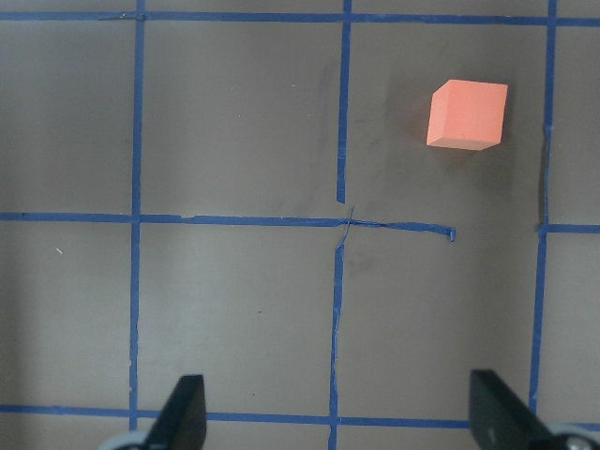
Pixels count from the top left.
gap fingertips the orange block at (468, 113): 36.8 cm
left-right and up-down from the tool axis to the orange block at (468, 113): right by 15.5 cm and up by 14.2 cm
